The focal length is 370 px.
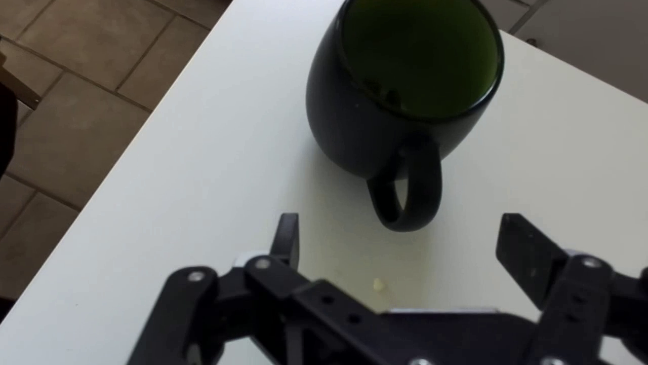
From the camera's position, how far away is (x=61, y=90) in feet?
3.291

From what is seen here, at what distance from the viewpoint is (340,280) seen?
25.6cm

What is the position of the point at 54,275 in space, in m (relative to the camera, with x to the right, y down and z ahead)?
(-0.168, 0.057, 0.230)

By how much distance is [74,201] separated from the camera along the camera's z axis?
0.932m

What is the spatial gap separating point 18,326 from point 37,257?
847mm

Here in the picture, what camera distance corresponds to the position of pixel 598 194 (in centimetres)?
30.6

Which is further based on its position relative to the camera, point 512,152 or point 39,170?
point 39,170

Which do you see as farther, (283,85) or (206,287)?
(283,85)

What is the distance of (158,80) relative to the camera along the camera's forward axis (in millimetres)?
1046

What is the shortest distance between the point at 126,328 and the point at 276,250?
0.531 feet

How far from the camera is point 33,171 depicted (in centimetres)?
94.1

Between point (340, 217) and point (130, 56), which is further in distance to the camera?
point (130, 56)

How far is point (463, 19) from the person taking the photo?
0.203 metres

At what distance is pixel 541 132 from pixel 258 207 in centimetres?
24.4

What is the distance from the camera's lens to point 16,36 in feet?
3.373

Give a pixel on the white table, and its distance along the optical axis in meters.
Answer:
(228,167), 0.265 meters

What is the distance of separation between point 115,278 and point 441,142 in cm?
21.3

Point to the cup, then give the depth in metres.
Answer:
(385, 132), 0.189 metres

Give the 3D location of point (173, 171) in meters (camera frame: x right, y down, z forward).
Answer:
(-0.106, -0.009, 0.258)

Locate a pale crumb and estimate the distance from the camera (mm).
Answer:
[379, 285], 258 mm
